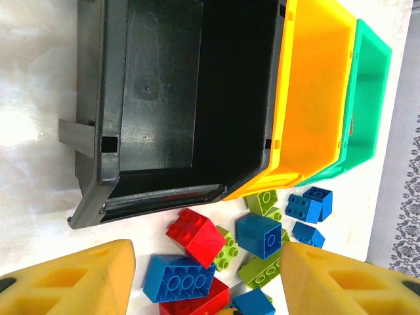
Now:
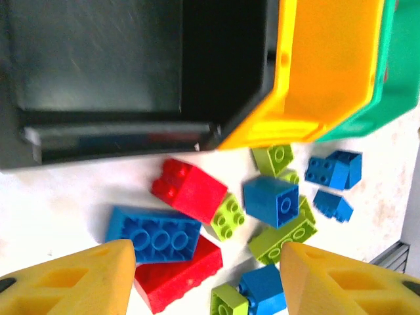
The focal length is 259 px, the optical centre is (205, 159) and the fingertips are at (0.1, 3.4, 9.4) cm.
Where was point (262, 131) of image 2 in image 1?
[256, 184]
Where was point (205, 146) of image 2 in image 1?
[213, 199]
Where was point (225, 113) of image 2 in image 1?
[230, 177]
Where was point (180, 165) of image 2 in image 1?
[195, 215]
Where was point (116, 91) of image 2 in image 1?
[143, 155]
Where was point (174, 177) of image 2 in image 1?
[190, 225]
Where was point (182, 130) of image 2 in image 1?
[198, 190]
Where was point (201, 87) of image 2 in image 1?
[210, 152]
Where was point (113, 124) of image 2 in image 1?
[152, 191]
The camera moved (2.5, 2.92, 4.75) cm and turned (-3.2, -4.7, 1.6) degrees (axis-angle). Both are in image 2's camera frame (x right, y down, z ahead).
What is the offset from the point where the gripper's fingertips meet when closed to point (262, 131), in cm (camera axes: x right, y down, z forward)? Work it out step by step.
Match in image 1: (256, 184)
Lens distortion: small
With the camera's turn undone = (256, 184) rotated by (3.2, 4.7, -1.6) degrees = (279, 168)
Parallax in y = 168 - 131 = 37 px
Pixels from centre = 168 - 159 = 9 px
Depth = (focal length × move down - pixels from centre × move ahead) / parallax = (259 × 2.92 - 9 × 4.75) / 37 = (756.28 - 42.75) / 37 = 713.53 / 37 = 19.3 cm
Right of the camera = (x - centre x) × depth / focal length = (262 - 205) × 19.3 / 259 = 4.2 cm
Down from the camera = (y - centre y) × depth / focal length = (131 - 159) × 19.3 / 259 = -2.1 cm
From the fingertips = (right, down, depth) - fingertips = (4.2, -2.1, 19.3) - (0.1, 3.4, 9.4) = (4.1, -5.5, 9.9) cm
Would the fingertips close on that exact spot? no
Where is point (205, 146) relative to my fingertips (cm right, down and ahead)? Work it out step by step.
Match in image 1: (213, 199)
Lens distortion: small
With the camera's turn undone = (213, 199) rotated by (3.2, 4.7, -1.6) degrees = (235, 184)
Parallax in y = 184 - 146 = 38 px
Pixels from centre = 184 - 159 = 25 px
Depth = (focal length × move down - pixels from centre × move ahead) / parallax = (259 × 2.92 - 25 × 4.75) / 38 = (756.28 - 118.75) / 38 = 637.53 / 38 = 16.8 cm
Right of the camera = (x - centre x) × depth / focal length = (205 - 205) × 16.8 / 259 = 0.0 cm
Down from the camera = (y - centre y) × depth / focal length = (146 - 159) × 16.8 / 259 = -0.8 cm
From the fingertips = (right, down, depth) - fingertips = (0.0, -0.8, 16.8) - (0.1, 3.4, 9.4) = (-0.1, -4.2, 7.4) cm
Would the fingertips close on that exact spot? no
